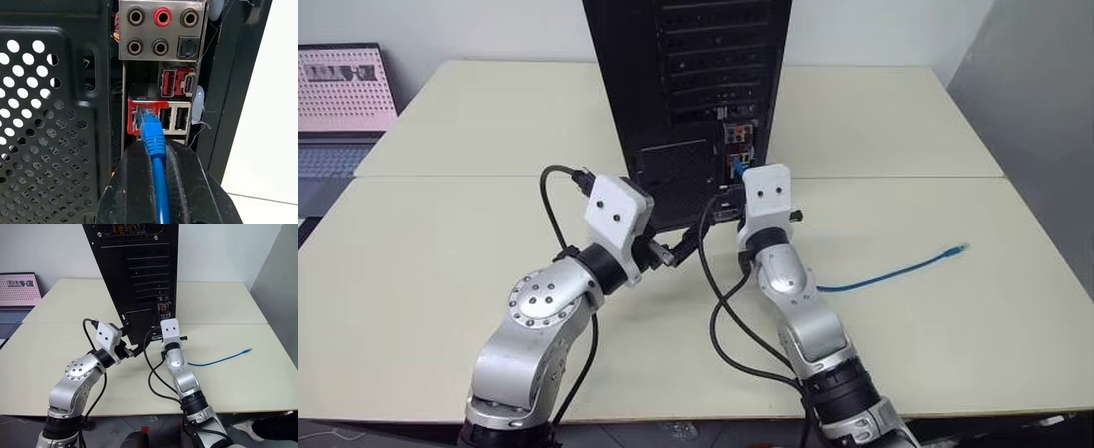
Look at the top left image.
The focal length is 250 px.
i need the depth for the port at x=141, y=114
Roughly is fine. Write numbers in words. Answer: Twelve centimetres.
Quick one: depth of the blue-booted plug at x=151, y=128? Roughly is fine. Write numbers in words. Answer: Ten centimetres.
Tell me the distance between the camera and the spot at x=99, y=158. Roughly is fine. Write numbers in words. Answer: Thirteen centimetres.
Give me the depth of the round audio jacks at x=163, y=17. Roughly is fine. Write numbers in words. Answer: Ten centimetres.
is the spot at x=18, y=147 behind the spot at x=100, y=204 depth-wise
(yes/no) Answer: Yes.
how far past the spot at x=13, y=3 is the spot at x=92, y=215, depth-wise
Roughly is fine. Write numbers in words. Answer: Six centimetres.
